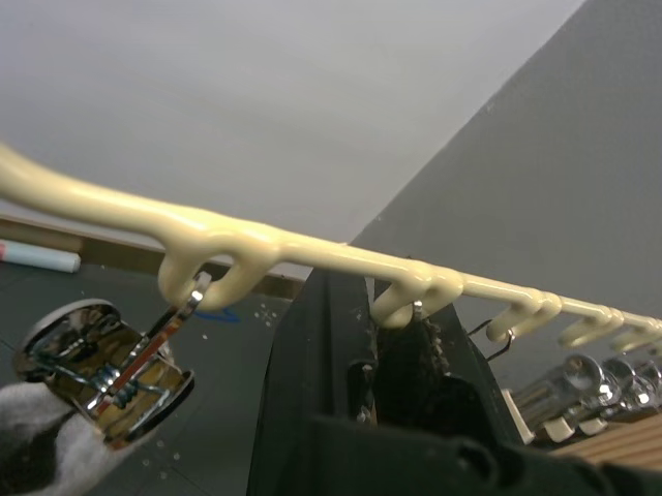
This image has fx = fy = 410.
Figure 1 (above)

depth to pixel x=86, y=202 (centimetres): 6
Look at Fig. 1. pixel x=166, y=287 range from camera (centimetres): 7
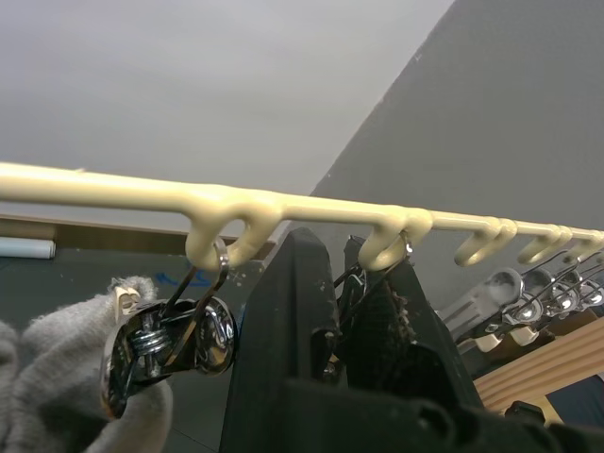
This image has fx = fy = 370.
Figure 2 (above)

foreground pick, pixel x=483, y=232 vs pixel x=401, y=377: pixel x=401, y=377
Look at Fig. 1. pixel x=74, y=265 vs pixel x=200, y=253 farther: pixel x=74, y=265
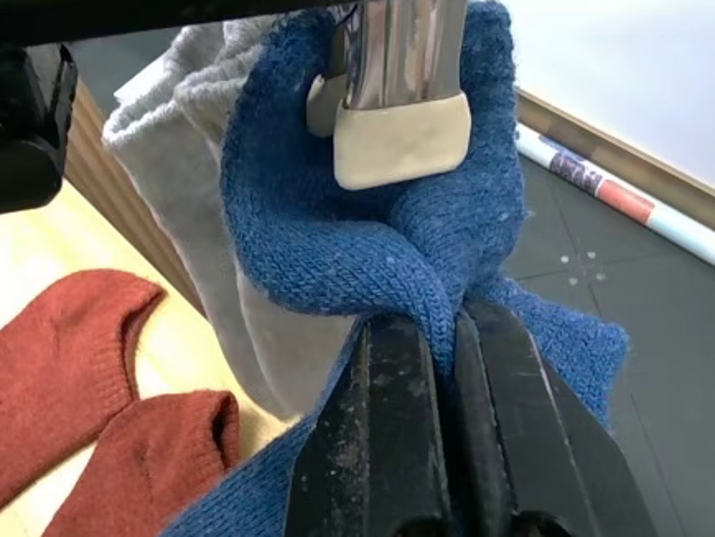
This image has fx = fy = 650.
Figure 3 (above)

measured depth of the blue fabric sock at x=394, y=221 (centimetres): 11
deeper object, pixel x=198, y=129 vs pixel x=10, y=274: pixel x=10, y=274
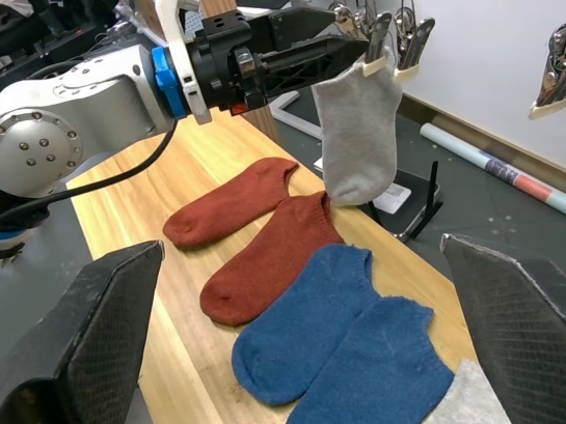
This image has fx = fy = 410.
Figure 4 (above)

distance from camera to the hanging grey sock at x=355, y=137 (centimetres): 40
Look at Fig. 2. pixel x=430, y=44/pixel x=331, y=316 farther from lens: pixel x=430, y=44
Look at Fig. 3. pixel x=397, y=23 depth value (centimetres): 8
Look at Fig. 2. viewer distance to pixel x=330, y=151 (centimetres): 98
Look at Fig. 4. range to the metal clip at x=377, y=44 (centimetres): 29
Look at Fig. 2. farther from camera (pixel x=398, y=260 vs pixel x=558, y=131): pixel x=558, y=131
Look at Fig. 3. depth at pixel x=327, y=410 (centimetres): 7
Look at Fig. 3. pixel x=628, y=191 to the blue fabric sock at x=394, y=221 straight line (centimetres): 105
